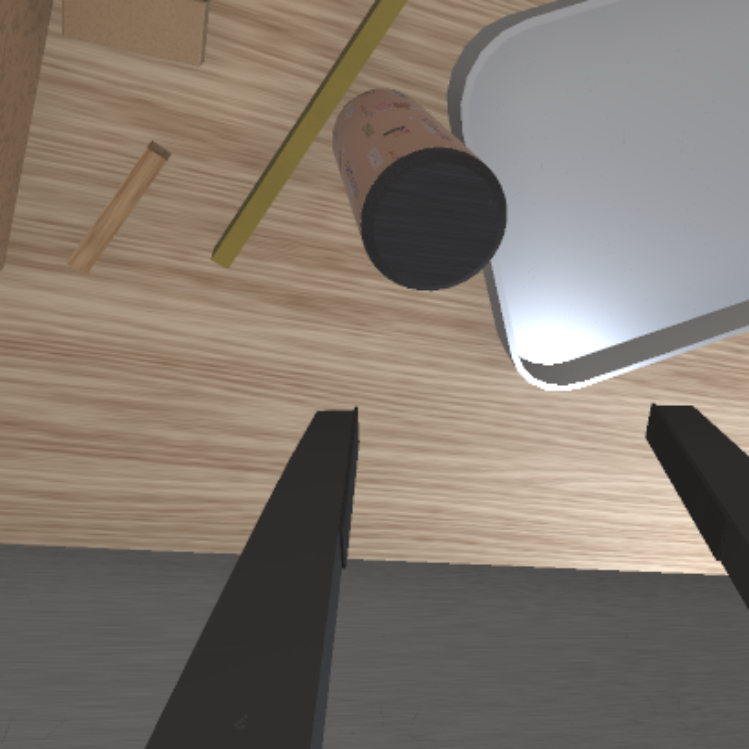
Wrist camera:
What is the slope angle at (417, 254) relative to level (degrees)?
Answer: about 0 deg
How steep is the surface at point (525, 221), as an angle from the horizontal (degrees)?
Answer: about 0 deg
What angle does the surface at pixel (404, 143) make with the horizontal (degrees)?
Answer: about 90 deg
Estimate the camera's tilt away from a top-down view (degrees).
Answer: about 34 deg
